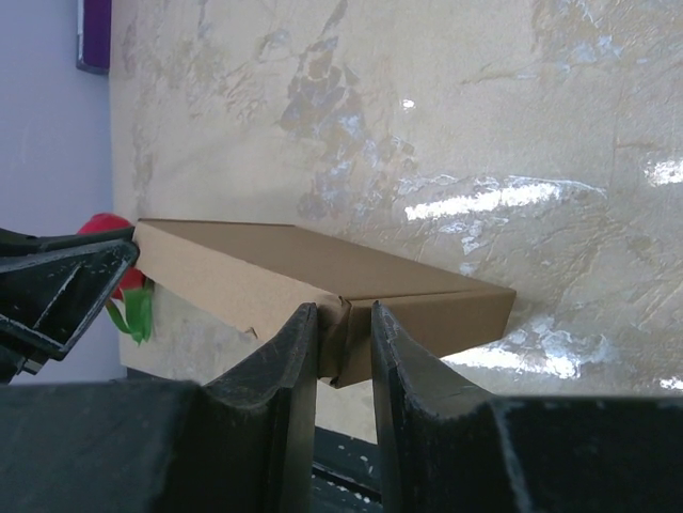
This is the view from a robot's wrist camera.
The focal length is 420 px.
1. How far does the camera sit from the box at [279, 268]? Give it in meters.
0.175 meters.
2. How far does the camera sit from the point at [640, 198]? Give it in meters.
0.190 meters.
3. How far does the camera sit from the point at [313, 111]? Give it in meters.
0.347 meters.
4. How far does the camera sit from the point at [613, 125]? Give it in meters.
0.197 meters.
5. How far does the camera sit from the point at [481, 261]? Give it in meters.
0.246 meters.
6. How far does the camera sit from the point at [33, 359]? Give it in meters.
0.262 meters.
